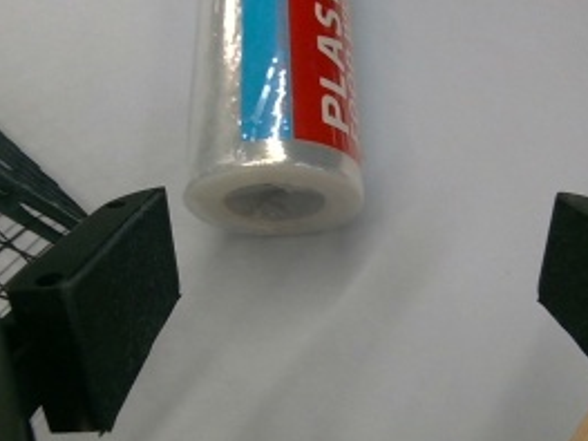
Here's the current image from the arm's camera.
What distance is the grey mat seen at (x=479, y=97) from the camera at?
Looks like 20.3 centimeters.
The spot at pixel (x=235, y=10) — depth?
Around 16.5 centimeters.
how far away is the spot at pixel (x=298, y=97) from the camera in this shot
Estimated at 15.0 centimeters.
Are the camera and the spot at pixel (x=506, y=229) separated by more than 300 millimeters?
No.
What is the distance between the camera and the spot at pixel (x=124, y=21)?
Its depth is about 23.9 centimeters.
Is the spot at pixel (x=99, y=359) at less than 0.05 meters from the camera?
No.
